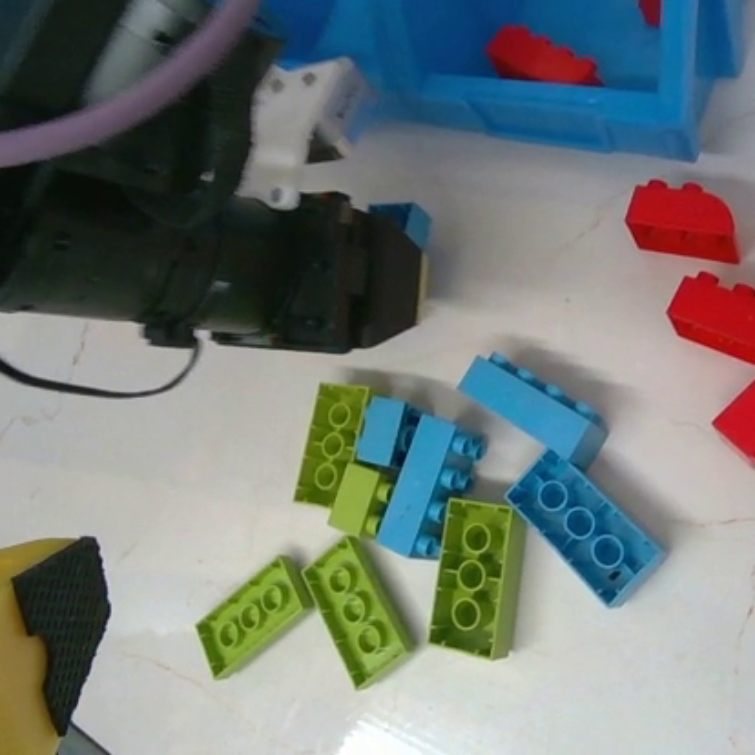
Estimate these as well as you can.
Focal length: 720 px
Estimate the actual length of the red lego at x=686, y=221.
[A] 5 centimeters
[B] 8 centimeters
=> [A] 5 centimeters
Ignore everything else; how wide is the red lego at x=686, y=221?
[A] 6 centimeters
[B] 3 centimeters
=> [B] 3 centimeters
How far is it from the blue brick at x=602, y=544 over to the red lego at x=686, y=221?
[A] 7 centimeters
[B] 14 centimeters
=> [B] 14 centimeters
